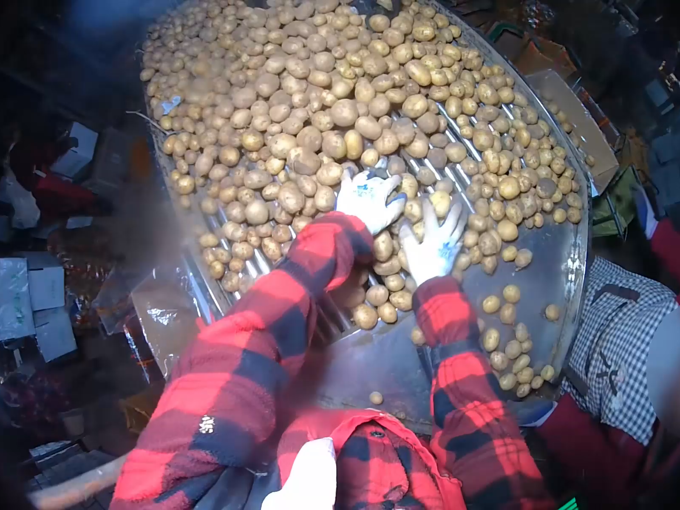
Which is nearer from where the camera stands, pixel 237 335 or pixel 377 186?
pixel 237 335

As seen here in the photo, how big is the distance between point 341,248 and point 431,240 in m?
0.178

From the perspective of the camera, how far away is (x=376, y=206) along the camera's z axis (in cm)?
43.5

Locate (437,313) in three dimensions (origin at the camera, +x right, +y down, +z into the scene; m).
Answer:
(0.147, 0.088, 0.367)

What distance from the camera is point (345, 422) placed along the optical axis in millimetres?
222

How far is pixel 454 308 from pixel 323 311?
0.291m

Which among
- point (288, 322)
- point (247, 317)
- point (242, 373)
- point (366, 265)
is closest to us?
point (242, 373)

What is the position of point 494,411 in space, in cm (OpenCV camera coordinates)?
(18.3, 18.7, 22.9)

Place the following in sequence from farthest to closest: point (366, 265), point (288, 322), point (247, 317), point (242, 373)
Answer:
1. point (366, 265)
2. point (288, 322)
3. point (247, 317)
4. point (242, 373)

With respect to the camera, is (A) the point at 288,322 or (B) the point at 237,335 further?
(A) the point at 288,322

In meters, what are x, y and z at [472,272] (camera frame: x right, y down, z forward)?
(0.286, 0.038, 0.514)

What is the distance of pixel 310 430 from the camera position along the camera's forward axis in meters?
0.226

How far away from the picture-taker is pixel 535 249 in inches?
19.72

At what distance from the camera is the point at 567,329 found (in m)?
0.462

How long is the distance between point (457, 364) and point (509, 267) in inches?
12.88

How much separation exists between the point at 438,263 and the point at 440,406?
23.7 cm

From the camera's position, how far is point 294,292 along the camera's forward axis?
303 mm

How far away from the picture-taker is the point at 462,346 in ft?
1.068

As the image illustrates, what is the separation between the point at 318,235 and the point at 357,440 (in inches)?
10.24

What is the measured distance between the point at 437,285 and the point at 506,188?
28.5 cm

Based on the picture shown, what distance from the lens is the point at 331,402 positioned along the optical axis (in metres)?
0.533

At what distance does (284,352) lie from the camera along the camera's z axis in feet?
0.949

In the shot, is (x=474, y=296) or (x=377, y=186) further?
(x=474, y=296)
